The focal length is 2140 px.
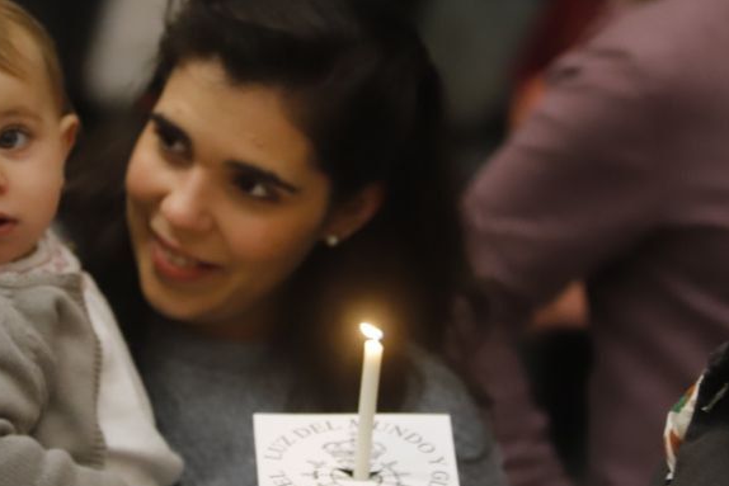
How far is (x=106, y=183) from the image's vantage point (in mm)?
2670

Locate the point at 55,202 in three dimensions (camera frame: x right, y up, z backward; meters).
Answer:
(-0.32, 0.04, -2.20)

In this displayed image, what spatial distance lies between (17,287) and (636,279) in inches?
47.8

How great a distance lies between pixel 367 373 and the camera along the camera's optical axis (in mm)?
1984

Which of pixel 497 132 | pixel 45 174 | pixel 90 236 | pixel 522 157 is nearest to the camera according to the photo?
pixel 45 174

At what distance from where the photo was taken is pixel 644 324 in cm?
310

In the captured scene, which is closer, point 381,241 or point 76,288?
point 76,288

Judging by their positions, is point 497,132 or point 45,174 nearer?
point 45,174

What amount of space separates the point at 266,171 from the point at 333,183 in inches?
4.5

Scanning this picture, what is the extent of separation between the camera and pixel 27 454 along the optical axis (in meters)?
2.05

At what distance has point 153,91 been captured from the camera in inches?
105

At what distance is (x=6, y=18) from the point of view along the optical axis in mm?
2184

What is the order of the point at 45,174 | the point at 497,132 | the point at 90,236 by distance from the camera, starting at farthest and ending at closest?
the point at 497,132
the point at 90,236
the point at 45,174

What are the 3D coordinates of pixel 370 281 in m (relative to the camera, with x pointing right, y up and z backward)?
(0.01, -0.05, -2.68)

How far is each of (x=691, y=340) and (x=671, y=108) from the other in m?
0.33

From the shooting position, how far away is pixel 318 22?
8.41 ft

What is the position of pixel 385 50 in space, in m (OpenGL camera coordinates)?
(0.03, 0.24, -2.62)

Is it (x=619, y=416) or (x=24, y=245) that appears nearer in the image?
(x=24, y=245)

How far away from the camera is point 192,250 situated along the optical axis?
2.48 metres

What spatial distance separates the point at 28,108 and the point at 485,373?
0.97m

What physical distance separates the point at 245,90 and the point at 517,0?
6.05 meters

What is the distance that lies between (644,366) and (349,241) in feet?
2.02

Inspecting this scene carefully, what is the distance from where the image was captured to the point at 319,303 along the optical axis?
8.68 feet
